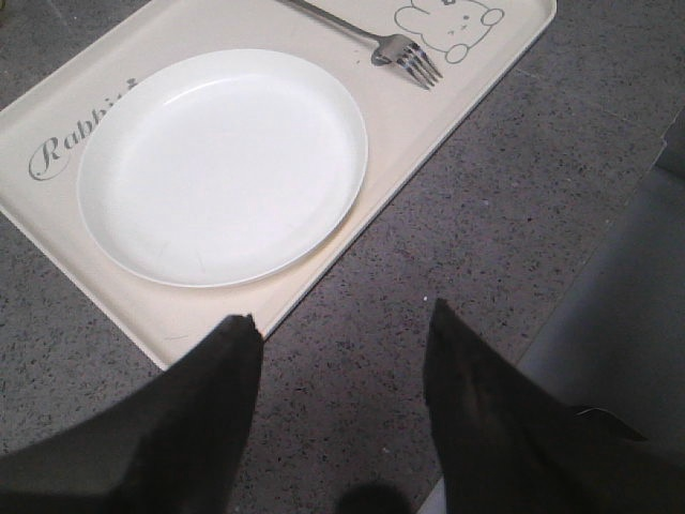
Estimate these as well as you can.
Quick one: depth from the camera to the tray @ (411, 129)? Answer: 35.5 cm
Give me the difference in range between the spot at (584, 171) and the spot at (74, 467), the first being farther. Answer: 26.5 cm
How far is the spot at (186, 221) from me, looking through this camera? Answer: 33.1 cm
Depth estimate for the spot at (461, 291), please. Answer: 29.7 cm
